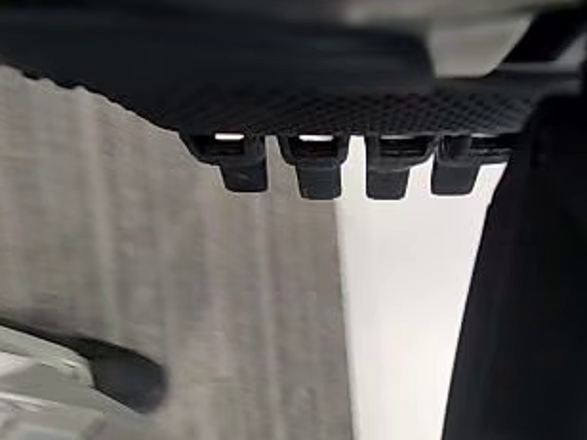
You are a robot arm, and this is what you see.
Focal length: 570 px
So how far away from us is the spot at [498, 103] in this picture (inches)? 2.8 in.
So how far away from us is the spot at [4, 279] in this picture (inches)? 22.5 in.
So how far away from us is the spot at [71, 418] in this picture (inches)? 3.6 in.
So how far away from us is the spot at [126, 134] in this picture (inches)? 24.5 in.
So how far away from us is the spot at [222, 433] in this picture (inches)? 24.7 in.
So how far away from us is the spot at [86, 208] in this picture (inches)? 23.7 in.
